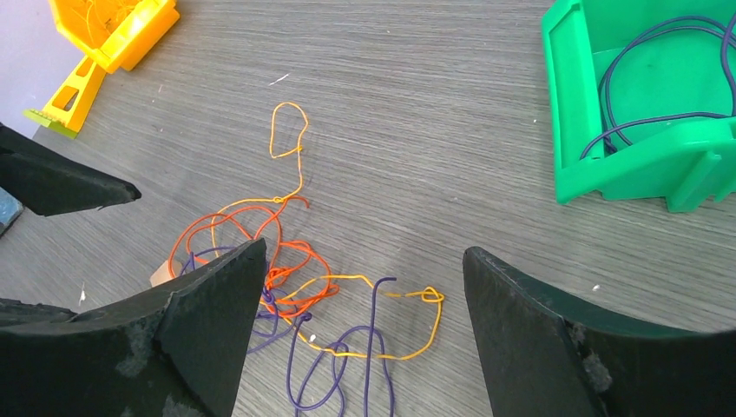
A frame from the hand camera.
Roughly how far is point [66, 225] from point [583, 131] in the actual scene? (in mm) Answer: 524 millimetres
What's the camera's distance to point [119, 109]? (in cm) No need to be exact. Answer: 47 centimetres
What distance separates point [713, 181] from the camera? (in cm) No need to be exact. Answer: 15 centimetres
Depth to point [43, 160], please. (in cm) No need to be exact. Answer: 23 centimetres
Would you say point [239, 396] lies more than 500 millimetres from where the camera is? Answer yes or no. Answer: no
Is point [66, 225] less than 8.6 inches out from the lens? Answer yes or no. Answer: no
